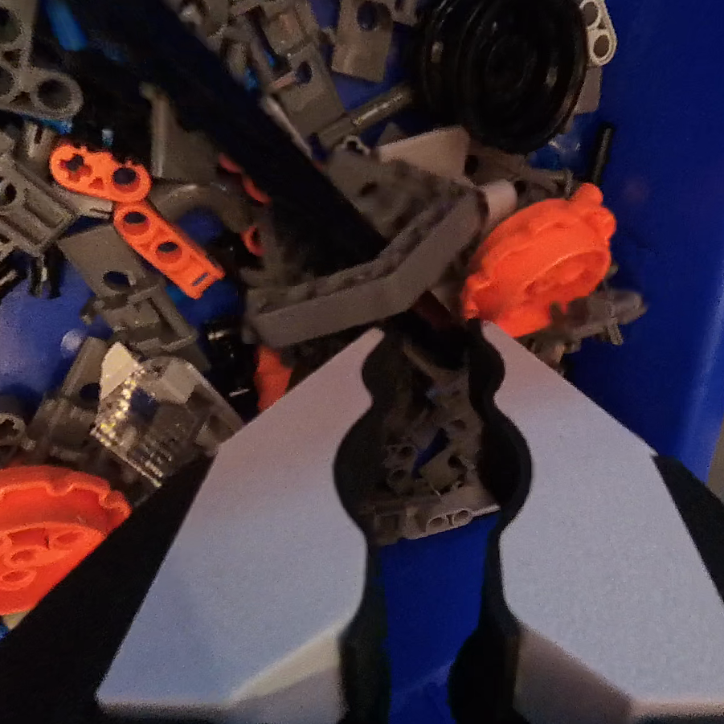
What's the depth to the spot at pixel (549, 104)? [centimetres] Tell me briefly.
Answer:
I'd estimate 13.2 cm.
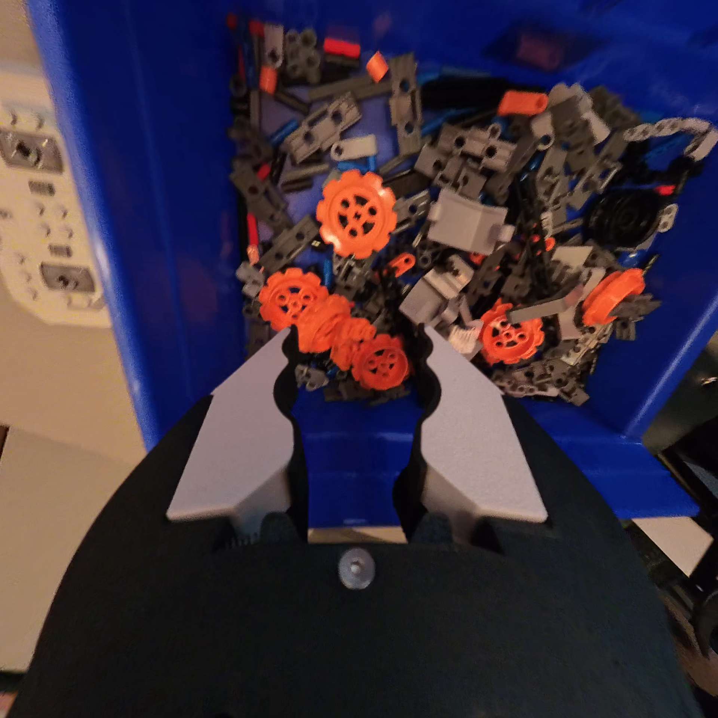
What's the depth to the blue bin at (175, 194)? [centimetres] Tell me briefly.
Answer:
I'd estimate 10.2 cm.
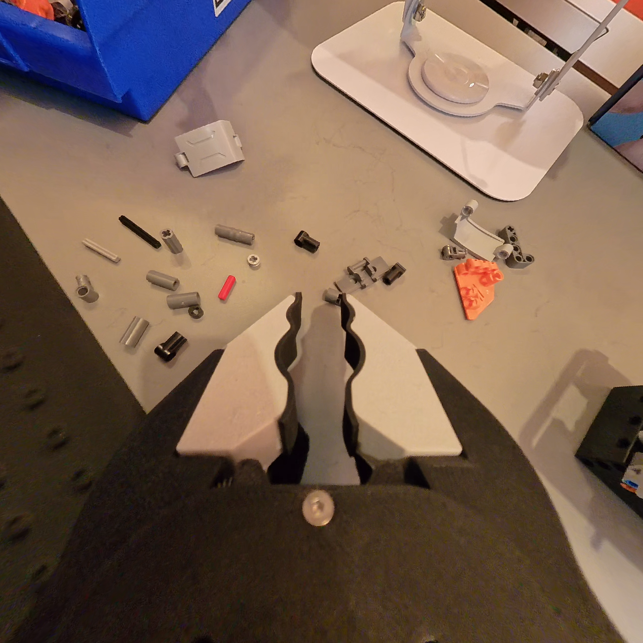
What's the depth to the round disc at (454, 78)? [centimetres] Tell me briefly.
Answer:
I'd estimate 23.7 cm.
